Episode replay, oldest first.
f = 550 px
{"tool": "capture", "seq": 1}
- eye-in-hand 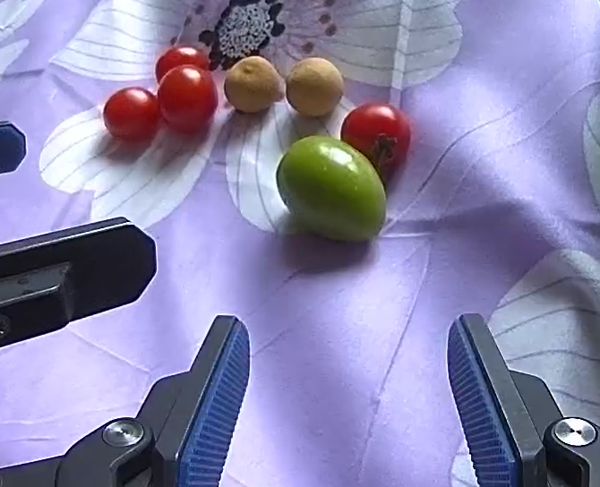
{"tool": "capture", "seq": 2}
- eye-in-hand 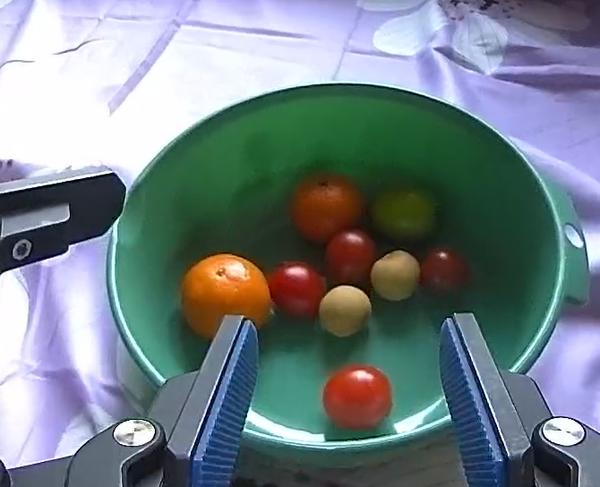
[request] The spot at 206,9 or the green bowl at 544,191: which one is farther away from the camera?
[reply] the spot at 206,9
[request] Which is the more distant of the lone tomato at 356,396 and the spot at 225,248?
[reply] the spot at 225,248
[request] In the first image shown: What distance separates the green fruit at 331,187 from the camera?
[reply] 187 millimeters
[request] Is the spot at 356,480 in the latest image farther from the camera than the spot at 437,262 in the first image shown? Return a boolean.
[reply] true
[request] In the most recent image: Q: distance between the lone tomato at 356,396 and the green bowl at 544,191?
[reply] 126 millimeters
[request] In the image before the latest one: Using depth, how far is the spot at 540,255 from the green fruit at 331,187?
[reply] 74 millimeters
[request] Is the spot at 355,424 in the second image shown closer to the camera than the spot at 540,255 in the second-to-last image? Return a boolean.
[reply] false
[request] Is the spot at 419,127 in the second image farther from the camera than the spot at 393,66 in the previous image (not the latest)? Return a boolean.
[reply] true
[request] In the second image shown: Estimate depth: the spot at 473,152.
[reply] 274 millimeters
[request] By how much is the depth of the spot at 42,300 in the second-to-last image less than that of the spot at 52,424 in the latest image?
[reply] 157 millimeters
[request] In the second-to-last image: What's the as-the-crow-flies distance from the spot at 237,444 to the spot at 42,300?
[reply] 88 millimeters
